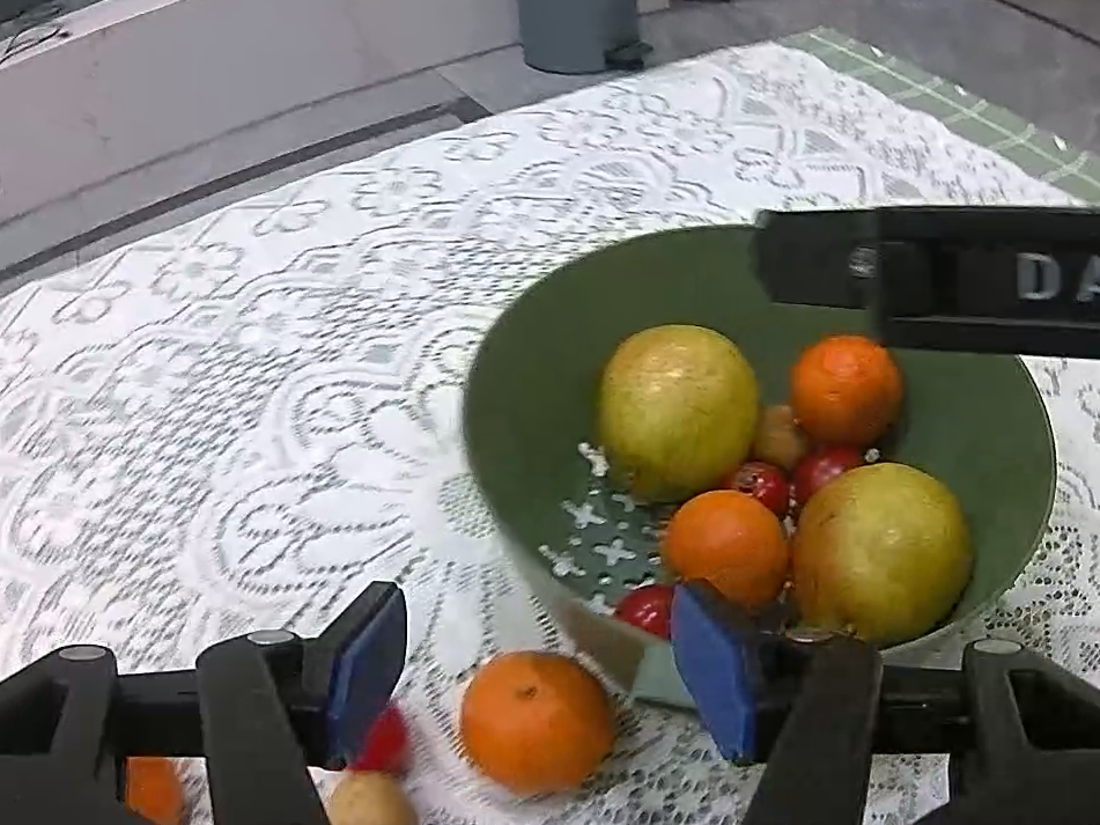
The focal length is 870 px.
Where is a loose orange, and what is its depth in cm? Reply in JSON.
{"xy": [534, 722], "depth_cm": 24.5}
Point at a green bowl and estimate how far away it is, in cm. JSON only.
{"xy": [523, 363], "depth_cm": 31.6}
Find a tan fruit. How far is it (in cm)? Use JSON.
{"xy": [369, 809], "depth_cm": 23.8}
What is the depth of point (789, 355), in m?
0.36
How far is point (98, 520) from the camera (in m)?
0.36
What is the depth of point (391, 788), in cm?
24.8
